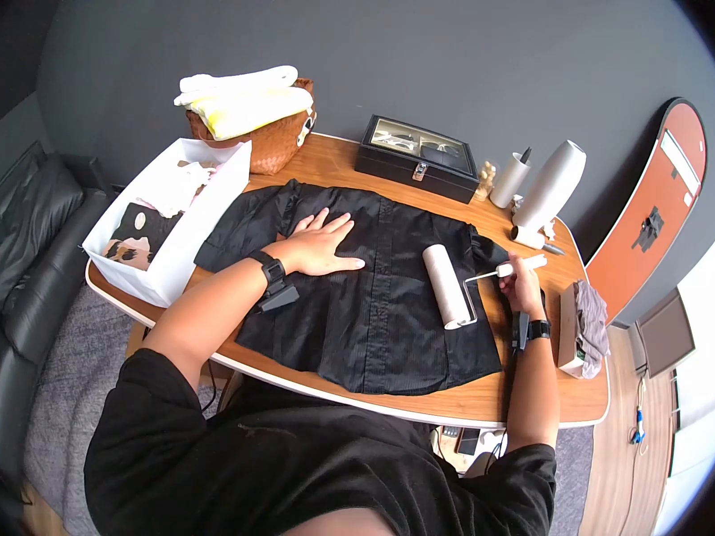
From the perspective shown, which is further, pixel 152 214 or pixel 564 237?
pixel 564 237

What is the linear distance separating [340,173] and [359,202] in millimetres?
121

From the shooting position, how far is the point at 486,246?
0.581m

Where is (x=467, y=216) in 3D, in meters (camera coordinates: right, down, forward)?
(0.282, -0.129, 0.653)

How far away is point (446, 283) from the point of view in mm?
480

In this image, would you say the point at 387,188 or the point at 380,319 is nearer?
the point at 380,319

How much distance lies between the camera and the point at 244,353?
1.232 ft

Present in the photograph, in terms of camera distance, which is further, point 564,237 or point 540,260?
point 564,237

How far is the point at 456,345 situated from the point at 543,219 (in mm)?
529

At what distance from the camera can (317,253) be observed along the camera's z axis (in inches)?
18.28

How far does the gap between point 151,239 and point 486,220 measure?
77.3 cm

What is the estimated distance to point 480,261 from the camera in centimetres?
55.4

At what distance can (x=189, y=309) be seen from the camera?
0.323 metres

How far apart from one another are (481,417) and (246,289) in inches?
16.86

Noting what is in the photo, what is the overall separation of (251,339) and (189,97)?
493 millimetres

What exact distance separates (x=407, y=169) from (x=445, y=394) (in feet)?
1.738

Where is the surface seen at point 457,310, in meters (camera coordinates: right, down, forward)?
(0.175, 0.075, 0.455)

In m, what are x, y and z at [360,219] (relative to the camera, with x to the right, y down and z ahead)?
(0.008, -0.104, 0.582)

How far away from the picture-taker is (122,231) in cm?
37.3

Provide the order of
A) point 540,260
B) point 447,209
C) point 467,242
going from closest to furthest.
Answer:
1. point 540,260
2. point 467,242
3. point 447,209

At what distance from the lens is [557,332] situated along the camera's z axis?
499mm

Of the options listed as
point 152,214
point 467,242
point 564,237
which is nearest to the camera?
point 152,214

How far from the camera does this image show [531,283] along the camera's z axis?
1.482ft
